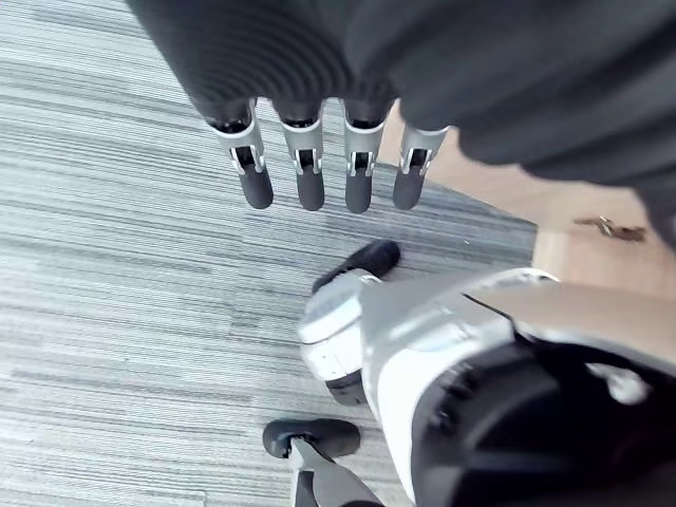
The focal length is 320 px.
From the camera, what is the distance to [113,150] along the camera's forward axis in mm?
567

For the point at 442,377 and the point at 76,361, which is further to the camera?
the point at 76,361

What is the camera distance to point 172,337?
596 millimetres

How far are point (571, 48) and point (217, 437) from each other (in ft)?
2.409

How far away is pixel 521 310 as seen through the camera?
14.4cm

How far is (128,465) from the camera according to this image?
23.48 inches

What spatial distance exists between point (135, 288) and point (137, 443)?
289mm

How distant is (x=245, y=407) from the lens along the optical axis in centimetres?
61.8

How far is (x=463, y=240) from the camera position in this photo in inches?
25.86

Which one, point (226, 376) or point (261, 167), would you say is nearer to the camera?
point (261, 167)

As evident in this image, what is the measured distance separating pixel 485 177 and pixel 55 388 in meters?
0.818

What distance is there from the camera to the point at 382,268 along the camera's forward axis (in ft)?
2.026

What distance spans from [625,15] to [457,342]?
120mm

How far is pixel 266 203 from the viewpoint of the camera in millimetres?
159

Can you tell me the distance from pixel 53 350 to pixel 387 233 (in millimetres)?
646

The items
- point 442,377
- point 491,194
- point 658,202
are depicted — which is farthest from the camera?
point 491,194

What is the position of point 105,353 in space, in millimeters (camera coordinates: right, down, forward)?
(-441, 165, 582)

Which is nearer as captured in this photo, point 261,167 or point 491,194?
point 261,167

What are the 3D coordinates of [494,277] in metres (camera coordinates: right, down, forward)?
(0.090, 0.009, 0.196)

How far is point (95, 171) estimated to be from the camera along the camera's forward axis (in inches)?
22.24

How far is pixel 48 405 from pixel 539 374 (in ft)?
2.599

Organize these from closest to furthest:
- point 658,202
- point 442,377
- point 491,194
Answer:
point 658,202
point 442,377
point 491,194

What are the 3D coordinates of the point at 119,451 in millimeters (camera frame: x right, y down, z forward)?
(-423, 352, 593)
